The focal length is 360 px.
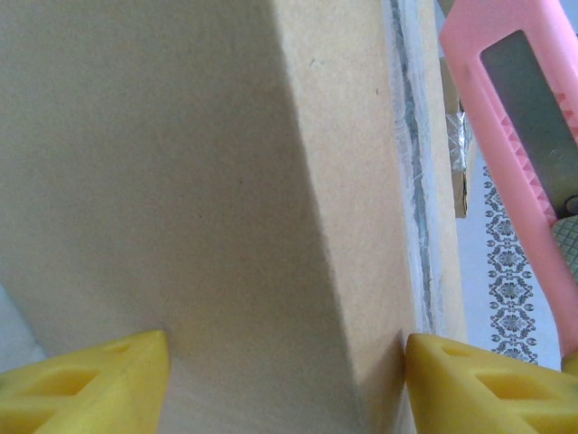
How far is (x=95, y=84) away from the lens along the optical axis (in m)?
0.064

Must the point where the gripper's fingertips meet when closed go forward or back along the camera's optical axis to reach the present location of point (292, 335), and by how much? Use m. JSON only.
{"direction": "back", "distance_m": 0.024}

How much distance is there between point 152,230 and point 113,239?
0.047ft

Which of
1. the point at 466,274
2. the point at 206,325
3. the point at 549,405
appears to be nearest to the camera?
the point at 549,405

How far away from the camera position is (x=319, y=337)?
0.067m

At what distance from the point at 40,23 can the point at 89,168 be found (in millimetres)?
28

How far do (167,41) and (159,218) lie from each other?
0.109 ft

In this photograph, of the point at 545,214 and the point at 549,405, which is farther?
the point at 545,214

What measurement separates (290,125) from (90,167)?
4.8cm

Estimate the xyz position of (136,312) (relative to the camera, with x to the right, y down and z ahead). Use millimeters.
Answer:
(-37, 23, 90)

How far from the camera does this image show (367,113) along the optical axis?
7.1 centimetres

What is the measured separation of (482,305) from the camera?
2.234 feet

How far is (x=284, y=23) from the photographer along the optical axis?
4.8 cm

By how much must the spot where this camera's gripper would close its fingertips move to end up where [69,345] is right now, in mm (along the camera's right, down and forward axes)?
(-75, 10, 29)

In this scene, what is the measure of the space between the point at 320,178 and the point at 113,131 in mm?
41

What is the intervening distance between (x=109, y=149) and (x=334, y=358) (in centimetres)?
6.0

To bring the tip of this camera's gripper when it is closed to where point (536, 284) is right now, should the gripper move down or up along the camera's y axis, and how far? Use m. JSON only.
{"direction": "down", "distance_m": 0.083}

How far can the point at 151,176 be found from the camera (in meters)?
0.068

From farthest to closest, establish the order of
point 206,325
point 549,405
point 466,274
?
1. point 466,274
2. point 206,325
3. point 549,405

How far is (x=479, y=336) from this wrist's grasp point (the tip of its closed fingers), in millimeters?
715

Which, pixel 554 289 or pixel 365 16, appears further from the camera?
pixel 554 289

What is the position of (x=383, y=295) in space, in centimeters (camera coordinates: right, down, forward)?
(2.2, 1.7, 7.8)

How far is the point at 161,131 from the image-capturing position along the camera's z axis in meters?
0.062

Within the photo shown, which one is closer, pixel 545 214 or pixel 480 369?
pixel 480 369

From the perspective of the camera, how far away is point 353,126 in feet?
0.215

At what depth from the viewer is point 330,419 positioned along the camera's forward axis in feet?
0.251

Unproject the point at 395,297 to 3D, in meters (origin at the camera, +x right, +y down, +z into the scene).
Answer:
(0.027, 0.018, 0.085)
